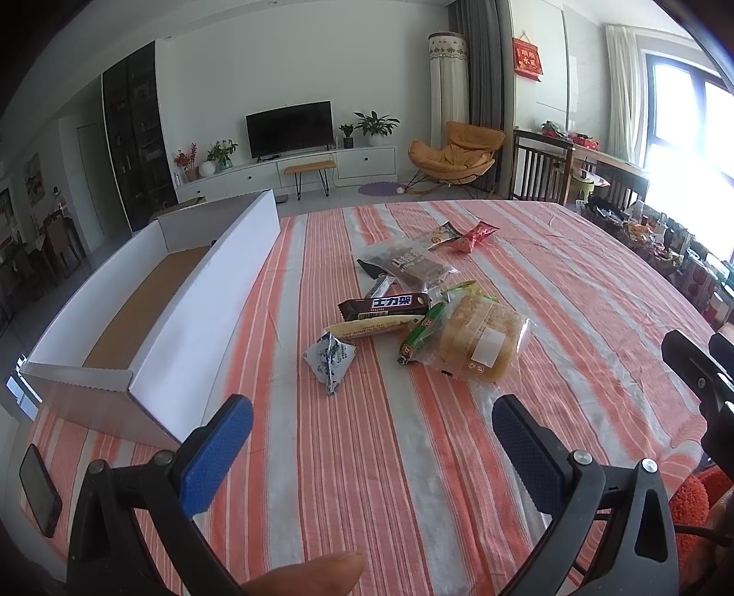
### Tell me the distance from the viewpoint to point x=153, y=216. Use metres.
~2.226 m

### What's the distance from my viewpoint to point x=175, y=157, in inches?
~82.8 in

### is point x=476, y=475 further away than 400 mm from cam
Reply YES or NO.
NO

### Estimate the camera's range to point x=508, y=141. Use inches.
~77.7 in

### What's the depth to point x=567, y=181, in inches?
~59.2 in

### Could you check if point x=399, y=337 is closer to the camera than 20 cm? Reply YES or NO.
NO

